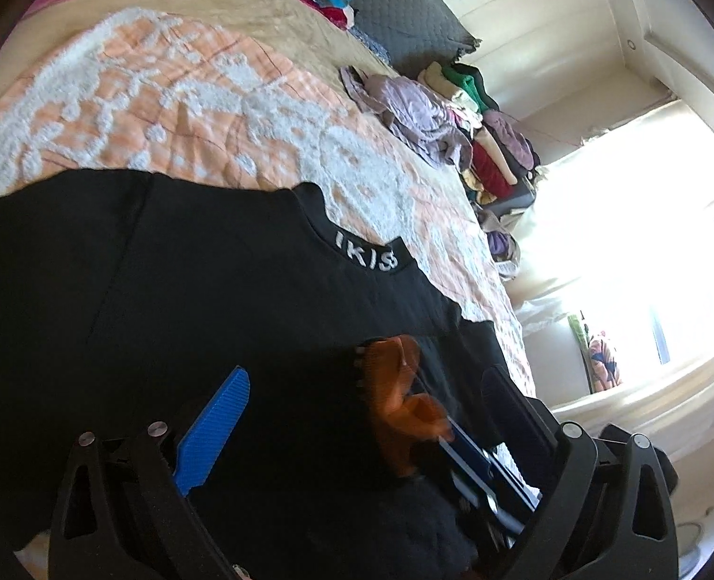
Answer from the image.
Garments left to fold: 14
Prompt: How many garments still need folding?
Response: There are 14 garments left to fold.

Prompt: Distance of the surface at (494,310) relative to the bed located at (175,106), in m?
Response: ~0.631 meters

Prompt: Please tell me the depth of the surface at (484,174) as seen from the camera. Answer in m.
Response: ~1.635 meters

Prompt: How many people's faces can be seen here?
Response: There are no faces in view.

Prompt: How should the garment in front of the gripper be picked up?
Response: Pinch a fold of the fabric gently and lift it slowly so that it doesn't drag the bed cover along.

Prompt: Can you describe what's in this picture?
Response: A black garment with white lettering at its collar lies on a bed with a peach and white patterned cover, with the gripper in front and a pile of clothes near a bright window behind.

